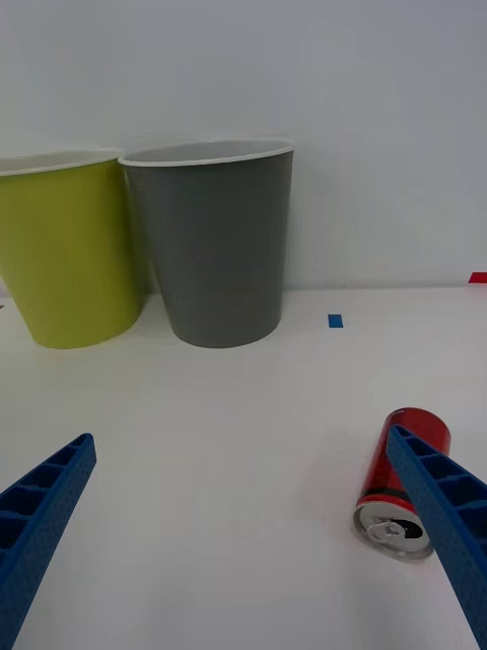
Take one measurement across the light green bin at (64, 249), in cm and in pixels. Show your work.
Actual span ≈ 28.4 cm
Edge pixels: (59, 152), (82, 346)
Span in the image = √((82 − 59)² + (346 − 152)²) = 195 px
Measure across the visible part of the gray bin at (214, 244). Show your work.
Actual span ≈ 28.3 cm
Edge pixels: (206, 142), (206, 347)
Span in the image = 347 − 142 = 205 px
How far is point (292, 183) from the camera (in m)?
0.571
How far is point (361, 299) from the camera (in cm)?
61.0
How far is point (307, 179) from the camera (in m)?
0.566
